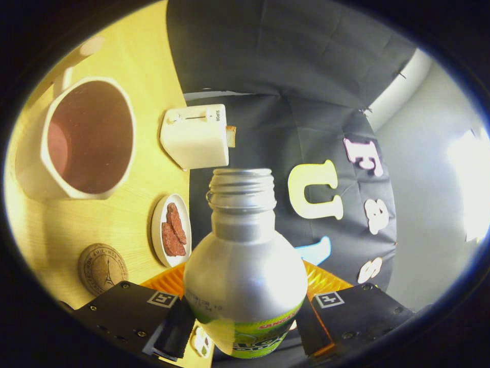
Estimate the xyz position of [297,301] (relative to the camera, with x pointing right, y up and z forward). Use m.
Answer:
(0.027, -0.069, 0.062)

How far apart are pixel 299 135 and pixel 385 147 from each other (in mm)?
2489

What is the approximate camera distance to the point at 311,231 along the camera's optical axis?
0.688 m

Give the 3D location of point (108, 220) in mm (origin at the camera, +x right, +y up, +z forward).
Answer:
(-197, -57, 175)

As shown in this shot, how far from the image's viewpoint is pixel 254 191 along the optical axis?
75mm

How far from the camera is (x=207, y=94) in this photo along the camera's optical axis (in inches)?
34.37

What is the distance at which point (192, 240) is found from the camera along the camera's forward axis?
0.613 metres

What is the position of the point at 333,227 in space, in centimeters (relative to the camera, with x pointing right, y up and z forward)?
(43.2, -24.0, 71.0)

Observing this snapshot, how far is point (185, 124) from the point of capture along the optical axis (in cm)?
40.4

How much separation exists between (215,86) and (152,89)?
620 mm

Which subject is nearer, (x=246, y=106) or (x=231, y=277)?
(x=231, y=277)

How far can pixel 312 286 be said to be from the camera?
77mm

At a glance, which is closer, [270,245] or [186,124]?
[270,245]

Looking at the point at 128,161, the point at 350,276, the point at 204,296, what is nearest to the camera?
the point at 204,296

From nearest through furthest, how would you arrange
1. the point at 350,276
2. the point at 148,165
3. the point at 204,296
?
the point at 204,296 → the point at 148,165 → the point at 350,276

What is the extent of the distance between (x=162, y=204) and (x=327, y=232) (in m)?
0.714

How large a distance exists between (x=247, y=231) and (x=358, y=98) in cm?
157.3

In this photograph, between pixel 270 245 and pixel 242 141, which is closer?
pixel 270 245

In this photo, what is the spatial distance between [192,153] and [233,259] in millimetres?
426

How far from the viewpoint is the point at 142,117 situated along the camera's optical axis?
299mm

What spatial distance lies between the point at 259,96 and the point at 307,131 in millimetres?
397

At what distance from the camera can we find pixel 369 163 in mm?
904

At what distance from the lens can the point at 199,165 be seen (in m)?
0.535
